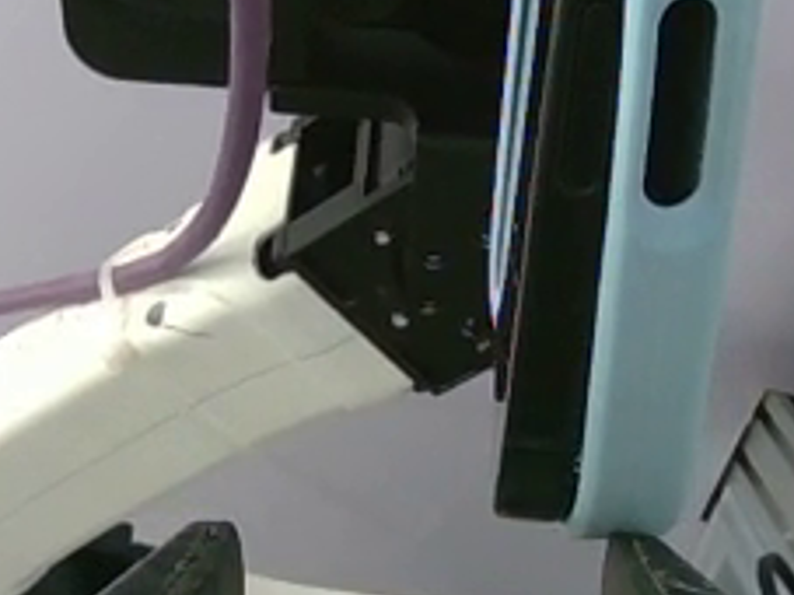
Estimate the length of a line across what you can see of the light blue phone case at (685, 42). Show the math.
Physical size ≈ 1.1 cm
Endpoints: (623, 35), (755, 50)
Size in pixels = √((755 - 623)² + (50 - 35)²) = 133 px
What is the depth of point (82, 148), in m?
0.69
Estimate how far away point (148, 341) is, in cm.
34.6
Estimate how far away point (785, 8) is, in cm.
70.6
